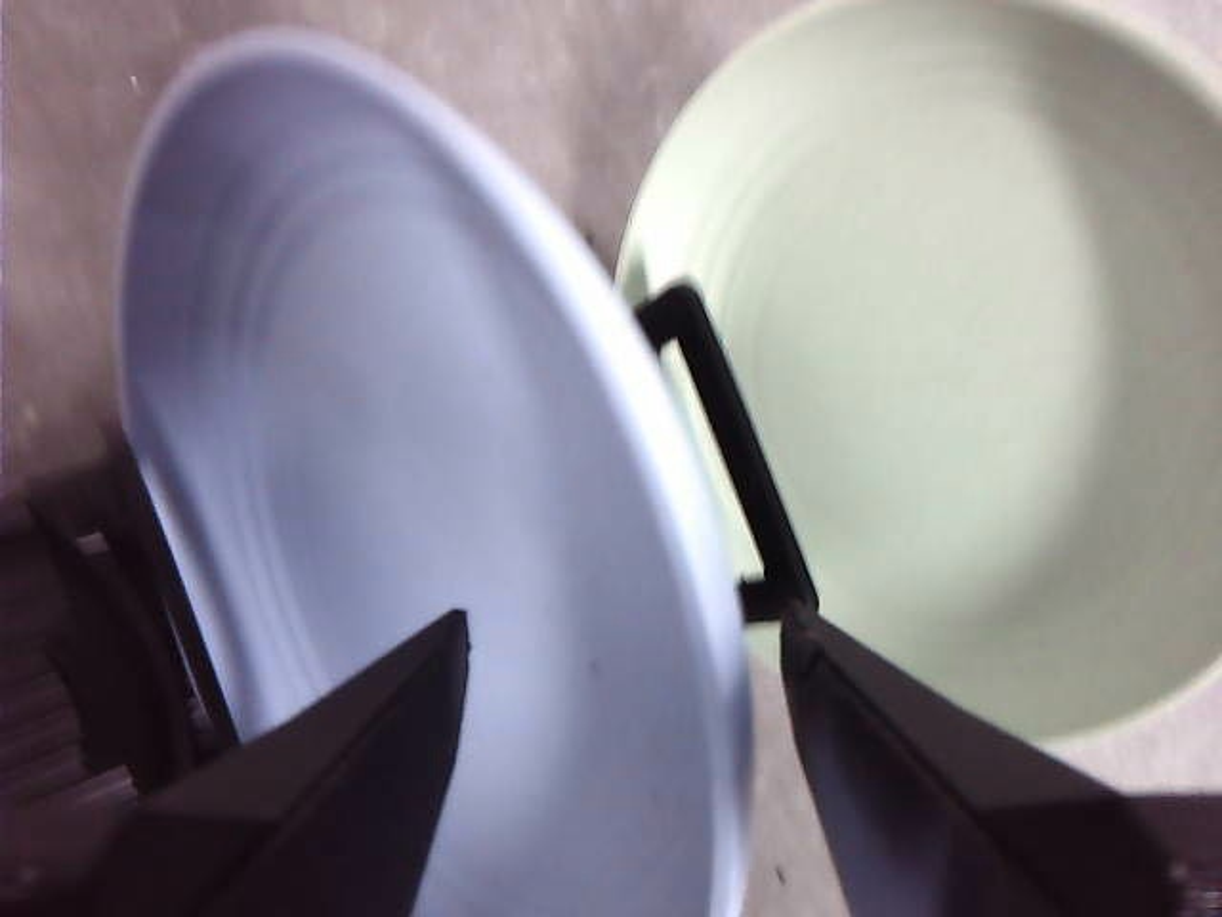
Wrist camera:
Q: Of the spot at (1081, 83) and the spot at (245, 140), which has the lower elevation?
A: spot at (245, 140)
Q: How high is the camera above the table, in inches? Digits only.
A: 11.4
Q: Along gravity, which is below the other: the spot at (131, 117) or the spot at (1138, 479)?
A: spot at (131, 117)
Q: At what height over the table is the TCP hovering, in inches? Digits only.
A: 6.8
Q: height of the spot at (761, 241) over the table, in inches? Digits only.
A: 3.4
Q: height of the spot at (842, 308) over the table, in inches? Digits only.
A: 3.8
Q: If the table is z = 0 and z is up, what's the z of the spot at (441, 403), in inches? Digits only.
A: 5.0
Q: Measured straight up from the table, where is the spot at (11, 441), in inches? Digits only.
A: 0.0
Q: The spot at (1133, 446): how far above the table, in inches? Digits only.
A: 6.0
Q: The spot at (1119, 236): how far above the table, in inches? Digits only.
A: 6.5
